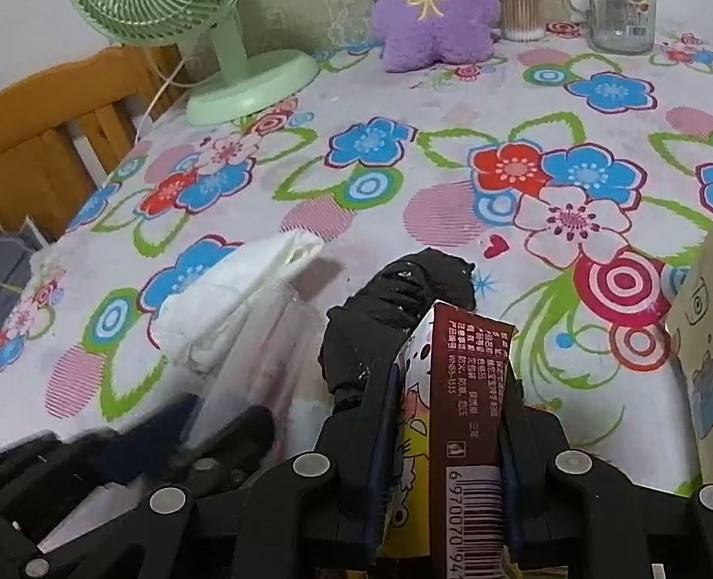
the surface at <265, 62> ↔ the surface at <582, 280> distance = 0.482m
the surface at <252, 113> ↔ the surface at <351, 209> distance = 0.247m
the surface at <141, 440> ↔ the surface at <558, 538> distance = 0.140m
distant one of the surface at <351, 209>, the surface at <252, 113> = the surface at <252, 113>
farther from viewpoint the surface at <411, 243> vs the surface at <582, 280> = the surface at <411, 243>
sensor-to-surface at <265, 62> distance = 0.536m
depth at the surface at <141, 440> = 0.151m
